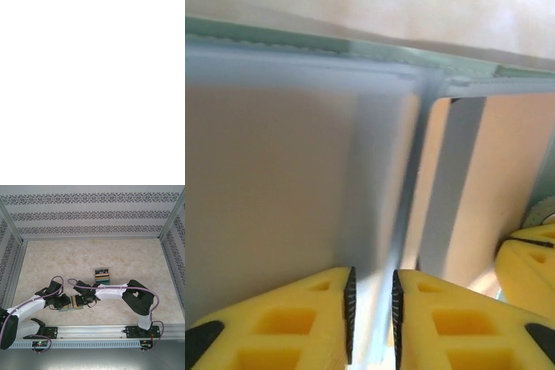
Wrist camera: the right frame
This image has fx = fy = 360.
TCP aim correction toward the frosted sleeve @ (270, 189) (metres)	left 0.02, then up 0.03
the frosted sleeve @ (270, 189) distance from viewpoint (metres)	0.07
